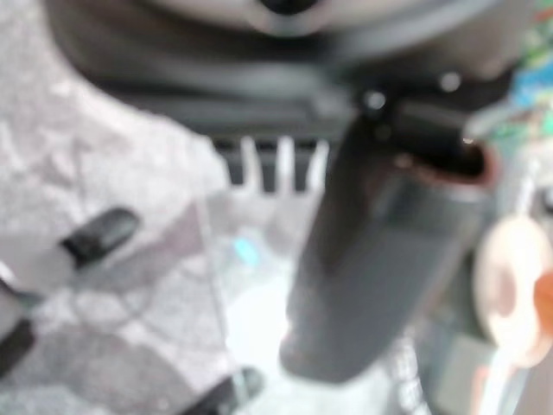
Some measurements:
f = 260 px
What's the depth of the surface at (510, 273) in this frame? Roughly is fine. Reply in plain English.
The surface at (510, 273) lies at roughly 14 in from the camera.
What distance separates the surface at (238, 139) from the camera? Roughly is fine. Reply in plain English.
From the lens, the surface at (238, 139) is about 3 in away.
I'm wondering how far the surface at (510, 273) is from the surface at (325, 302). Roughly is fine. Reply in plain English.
distance from the surface at (325, 302) to the surface at (510, 273) is roughly 15 in
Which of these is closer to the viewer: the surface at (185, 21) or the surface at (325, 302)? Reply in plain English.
The nearer to the camera, of the surface at (185, 21) and the surface at (325, 302), is the surface at (185, 21).
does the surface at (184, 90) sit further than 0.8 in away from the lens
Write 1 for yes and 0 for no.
1
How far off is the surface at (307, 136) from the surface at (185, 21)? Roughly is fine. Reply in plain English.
The segment joining the surface at (185, 21) and the surface at (307, 136) has a length of 2 in.
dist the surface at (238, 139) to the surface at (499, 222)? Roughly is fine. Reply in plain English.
In the real scene, the surface at (238, 139) and the surface at (499, 222) are separated by 16 in, point to point.
